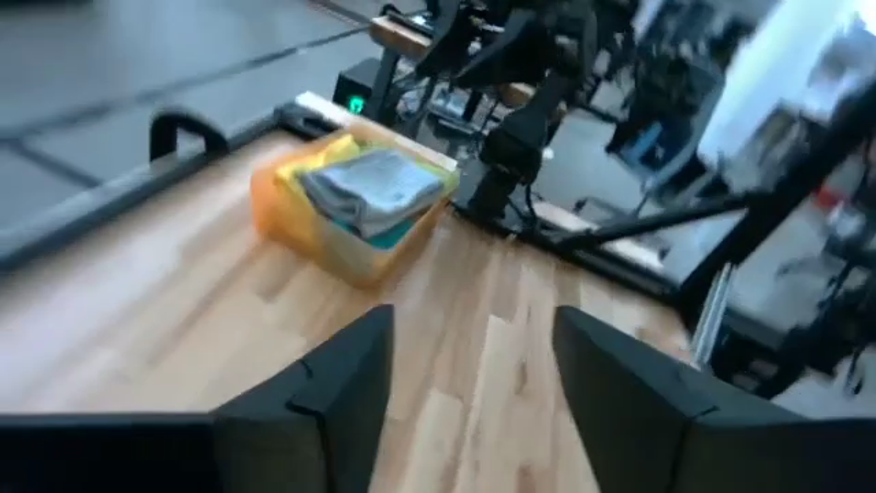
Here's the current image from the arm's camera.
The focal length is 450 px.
Query: Give the horizontal offset in the image from the fingertips to the grey towel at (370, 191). Use cm.
Result: left: 9.5 cm
Query: Tell me the distance from the camera to the grey towel. Use cm.
Result: 52.4 cm
